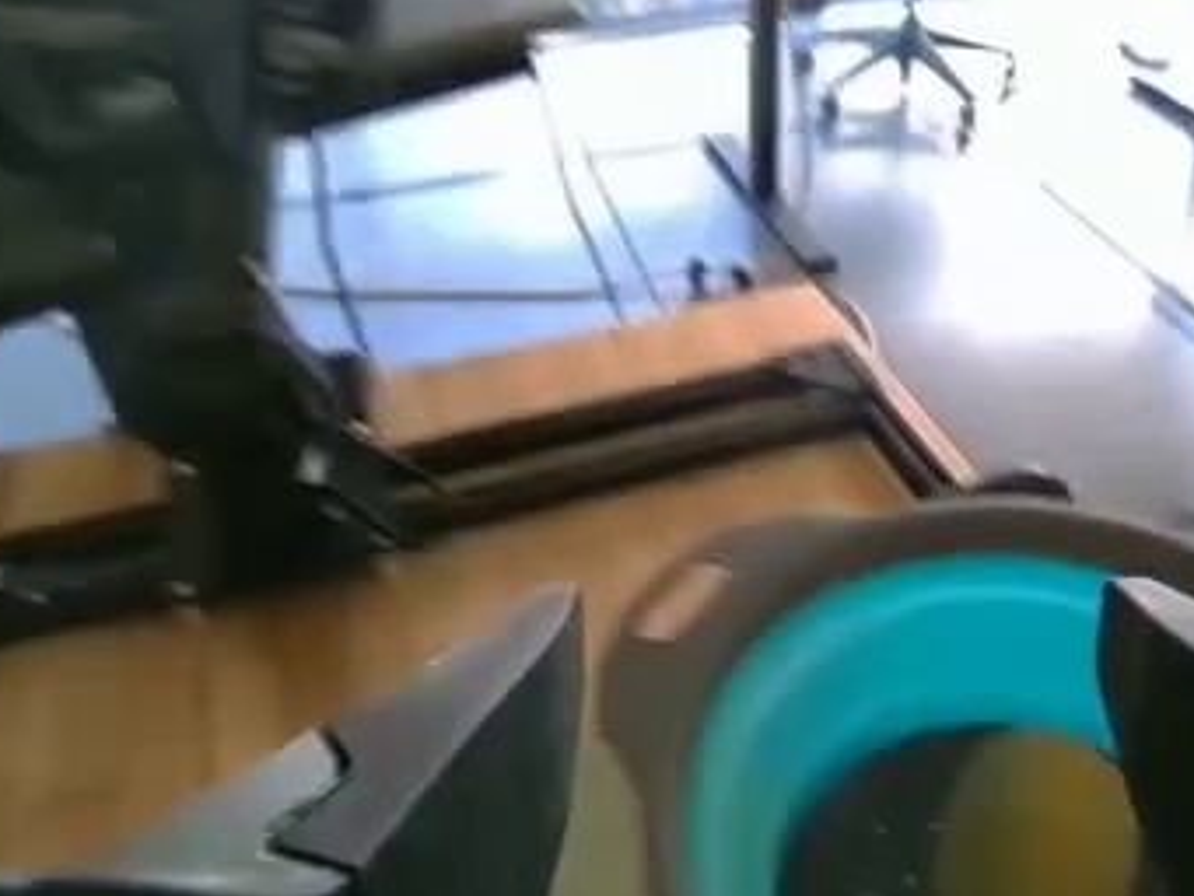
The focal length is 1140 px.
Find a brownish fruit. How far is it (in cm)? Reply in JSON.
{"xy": [1038, 817], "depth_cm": 32.1}
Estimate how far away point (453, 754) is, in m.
0.070
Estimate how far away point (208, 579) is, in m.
0.620
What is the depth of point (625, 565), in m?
0.651
